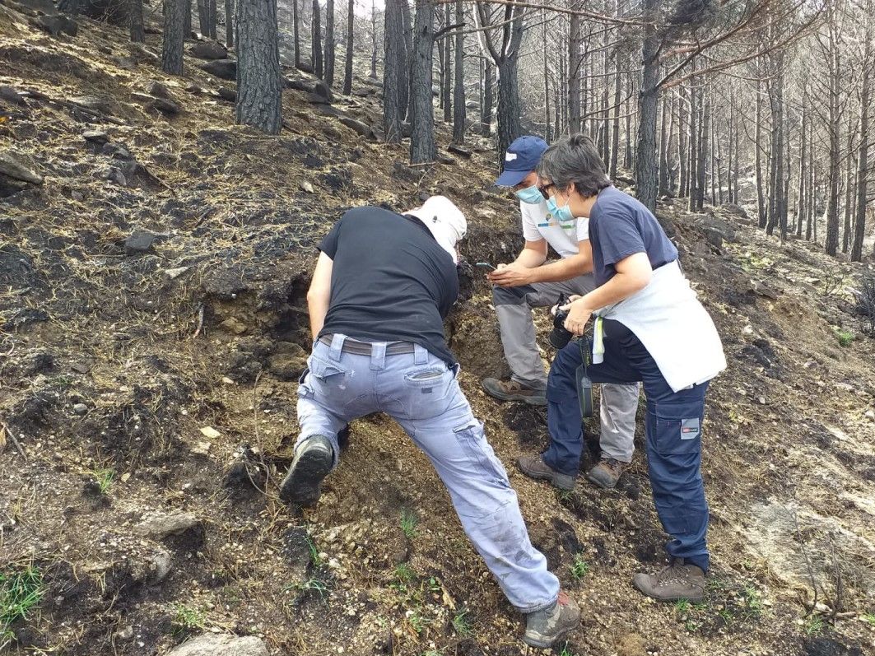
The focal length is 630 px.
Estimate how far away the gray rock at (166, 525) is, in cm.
255.5
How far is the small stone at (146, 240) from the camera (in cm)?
403.1
